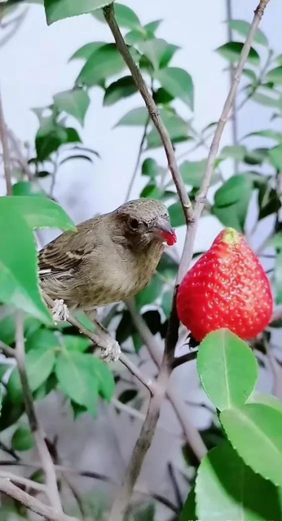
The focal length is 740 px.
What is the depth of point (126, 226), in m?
0.396
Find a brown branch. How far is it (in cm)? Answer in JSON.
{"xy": [34, 420], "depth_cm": 40.4}
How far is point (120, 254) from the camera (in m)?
0.399
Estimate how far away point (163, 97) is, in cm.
49.8
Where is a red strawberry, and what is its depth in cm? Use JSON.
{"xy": [226, 290], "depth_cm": 31.3}
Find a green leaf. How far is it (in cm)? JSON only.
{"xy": [226, 369], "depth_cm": 28.2}
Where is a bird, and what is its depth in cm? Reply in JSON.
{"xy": [106, 255], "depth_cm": 39.6}
